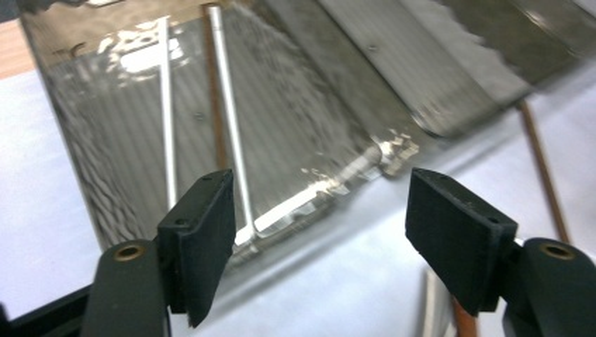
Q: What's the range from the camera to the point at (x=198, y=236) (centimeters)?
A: Depth: 7.0 cm.
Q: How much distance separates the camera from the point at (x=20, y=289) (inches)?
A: The point at (x=20, y=289) sits about 7.8 in away.
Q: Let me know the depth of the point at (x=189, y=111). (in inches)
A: Maybe 10.3 in.
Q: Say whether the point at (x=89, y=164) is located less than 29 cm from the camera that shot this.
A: yes
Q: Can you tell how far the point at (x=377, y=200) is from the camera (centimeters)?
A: 24.8 cm.
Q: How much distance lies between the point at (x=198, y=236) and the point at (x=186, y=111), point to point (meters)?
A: The distance is about 0.215 m.
